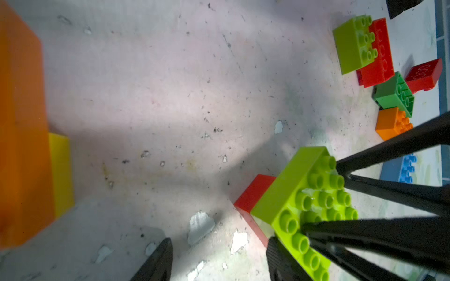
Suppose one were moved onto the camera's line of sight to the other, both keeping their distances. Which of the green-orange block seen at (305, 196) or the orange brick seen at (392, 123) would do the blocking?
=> the green-orange block
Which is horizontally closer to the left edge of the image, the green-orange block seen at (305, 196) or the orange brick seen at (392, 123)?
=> the green-orange block
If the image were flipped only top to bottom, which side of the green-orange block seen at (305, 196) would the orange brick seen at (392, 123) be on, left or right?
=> right
